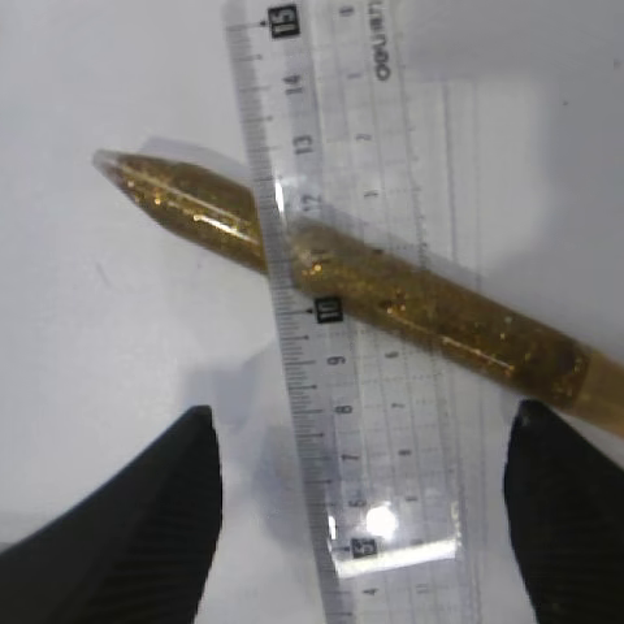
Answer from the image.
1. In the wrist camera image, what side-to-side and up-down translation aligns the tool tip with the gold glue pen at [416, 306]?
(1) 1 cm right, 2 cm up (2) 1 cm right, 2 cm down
(1) 1 cm right, 2 cm up
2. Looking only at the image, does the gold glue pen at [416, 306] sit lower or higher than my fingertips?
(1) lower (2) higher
(2) higher
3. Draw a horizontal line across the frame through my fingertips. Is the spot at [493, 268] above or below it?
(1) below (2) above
(2) above
